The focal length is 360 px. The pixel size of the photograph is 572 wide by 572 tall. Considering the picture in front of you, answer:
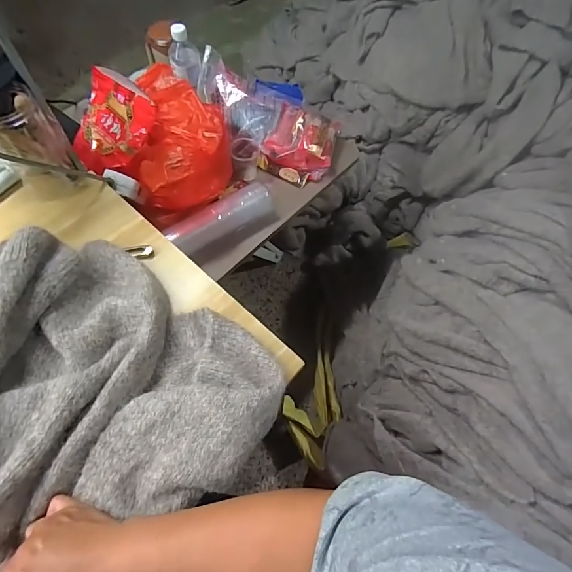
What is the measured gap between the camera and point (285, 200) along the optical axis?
82.3 centimetres

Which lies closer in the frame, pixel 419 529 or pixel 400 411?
pixel 419 529

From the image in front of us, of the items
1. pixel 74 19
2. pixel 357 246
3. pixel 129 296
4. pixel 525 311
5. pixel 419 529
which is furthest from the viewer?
pixel 74 19

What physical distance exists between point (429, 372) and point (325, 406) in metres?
0.349

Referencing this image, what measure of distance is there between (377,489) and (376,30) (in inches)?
54.26

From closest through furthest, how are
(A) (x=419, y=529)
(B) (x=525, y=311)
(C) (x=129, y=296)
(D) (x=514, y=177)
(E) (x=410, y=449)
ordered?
(A) (x=419, y=529), (C) (x=129, y=296), (B) (x=525, y=311), (E) (x=410, y=449), (D) (x=514, y=177)

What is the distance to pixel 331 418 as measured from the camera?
3.406ft

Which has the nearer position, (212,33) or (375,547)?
(375,547)

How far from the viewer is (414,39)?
45.44 inches

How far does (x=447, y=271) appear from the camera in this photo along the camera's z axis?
840 mm

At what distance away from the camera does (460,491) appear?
0.712 meters

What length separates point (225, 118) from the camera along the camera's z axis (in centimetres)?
81.9

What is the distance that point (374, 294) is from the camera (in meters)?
1.196

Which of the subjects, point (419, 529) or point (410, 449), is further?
point (410, 449)

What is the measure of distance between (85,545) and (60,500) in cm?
7.8

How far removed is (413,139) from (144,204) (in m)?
0.901

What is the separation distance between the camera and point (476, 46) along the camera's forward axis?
1036mm

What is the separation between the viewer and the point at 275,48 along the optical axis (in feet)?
5.395

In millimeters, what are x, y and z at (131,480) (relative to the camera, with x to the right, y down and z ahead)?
(-166, 209, 391)

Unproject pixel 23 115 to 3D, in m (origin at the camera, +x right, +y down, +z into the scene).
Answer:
(-0.351, -0.228, 0.488)

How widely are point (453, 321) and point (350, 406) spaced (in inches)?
14.51

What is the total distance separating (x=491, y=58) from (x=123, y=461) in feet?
4.157

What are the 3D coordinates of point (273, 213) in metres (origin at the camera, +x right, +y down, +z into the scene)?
(-0.026, -0.155, 0.774)
